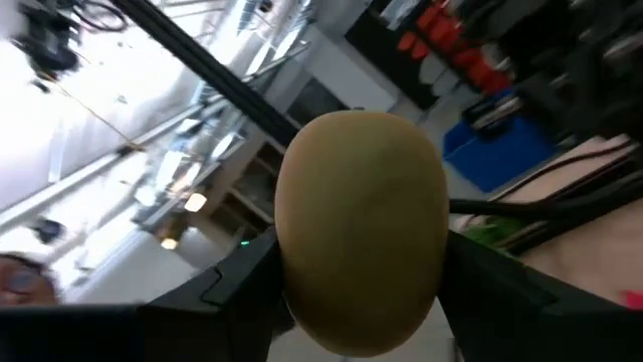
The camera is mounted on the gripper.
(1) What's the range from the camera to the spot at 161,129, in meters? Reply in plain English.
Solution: In this image, the depth of the spot at 161,129 is roughly 4.10 m.
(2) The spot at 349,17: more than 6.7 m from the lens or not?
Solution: nope
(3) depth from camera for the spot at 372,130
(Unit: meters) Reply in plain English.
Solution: The range from the camera to the spot at 372,130 is 0.08 m.
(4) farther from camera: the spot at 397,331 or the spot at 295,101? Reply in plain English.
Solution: Of the spot at 397,331 and the spot at 295,101, the camera is farther from the spot at 295,101.
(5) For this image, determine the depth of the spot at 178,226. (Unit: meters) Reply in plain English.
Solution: Along the camera's viewing axis, the spot at 178,226 is 4.94 m out.
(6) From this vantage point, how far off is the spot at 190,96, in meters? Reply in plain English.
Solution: The distance from the camera to the spot at 190,96 comes out to 4.43 m.
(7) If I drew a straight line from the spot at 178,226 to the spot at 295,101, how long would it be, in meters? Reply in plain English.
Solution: Straight-line distance, the spot at 178,226 to the spot at 295,101: 2.75 m.
